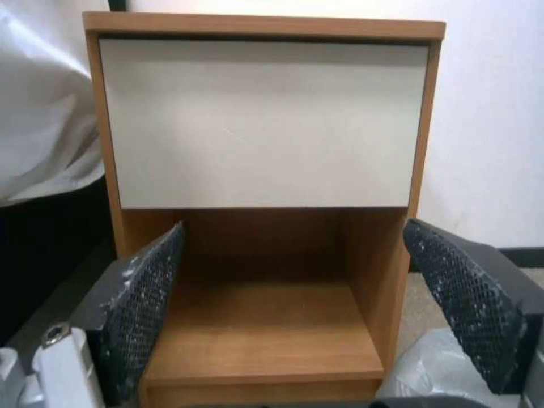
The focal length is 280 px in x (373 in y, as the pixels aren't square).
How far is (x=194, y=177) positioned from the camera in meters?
0.34

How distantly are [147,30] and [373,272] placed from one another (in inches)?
17.42

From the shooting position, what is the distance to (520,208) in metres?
0.74

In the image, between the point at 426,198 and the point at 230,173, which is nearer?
the point at 230,173

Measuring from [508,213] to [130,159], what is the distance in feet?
3.01

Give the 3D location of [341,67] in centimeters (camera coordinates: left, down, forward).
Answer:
(-8.1, -12.4, 31.8)

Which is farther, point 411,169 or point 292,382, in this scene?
point 292,382

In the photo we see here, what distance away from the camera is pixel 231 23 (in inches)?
11.47

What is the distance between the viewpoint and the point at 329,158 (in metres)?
0.35

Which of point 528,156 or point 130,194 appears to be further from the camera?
point 528,156

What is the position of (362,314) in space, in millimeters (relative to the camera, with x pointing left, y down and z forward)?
(-183, 160, 553)

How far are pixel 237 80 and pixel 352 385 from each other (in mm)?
411

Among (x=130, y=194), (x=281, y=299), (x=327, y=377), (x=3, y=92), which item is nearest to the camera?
(x=3, y=92)

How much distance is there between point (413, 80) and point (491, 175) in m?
0.56

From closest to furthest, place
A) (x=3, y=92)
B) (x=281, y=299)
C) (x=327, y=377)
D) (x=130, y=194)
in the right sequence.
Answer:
(x=3, y=92), (x=130, y=194), (x=327, y=377), (x=281, y=299)

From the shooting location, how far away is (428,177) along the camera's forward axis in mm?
699

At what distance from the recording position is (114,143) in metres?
0.33

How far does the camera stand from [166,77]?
0.31m

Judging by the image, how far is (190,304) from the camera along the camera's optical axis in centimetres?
58.1

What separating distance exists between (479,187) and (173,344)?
0.79m

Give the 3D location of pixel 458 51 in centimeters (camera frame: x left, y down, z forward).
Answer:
(-42.3, -26.8, 61.5)

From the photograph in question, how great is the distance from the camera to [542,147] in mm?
691

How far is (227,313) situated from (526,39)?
2.634ft
